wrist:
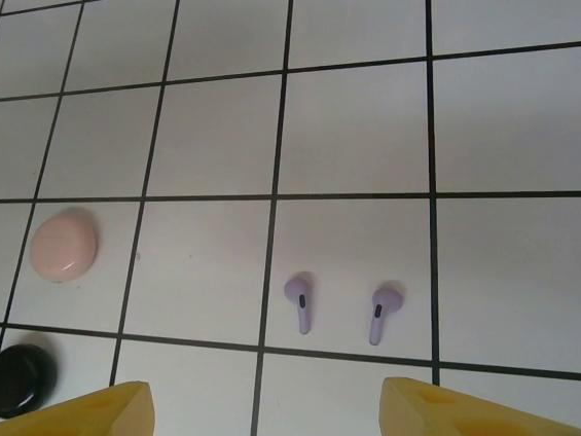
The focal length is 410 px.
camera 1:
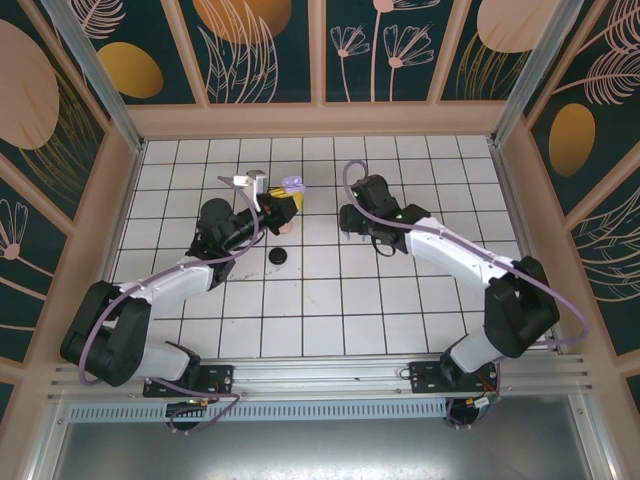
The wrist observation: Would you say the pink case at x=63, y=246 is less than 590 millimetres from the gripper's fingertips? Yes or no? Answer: Yes
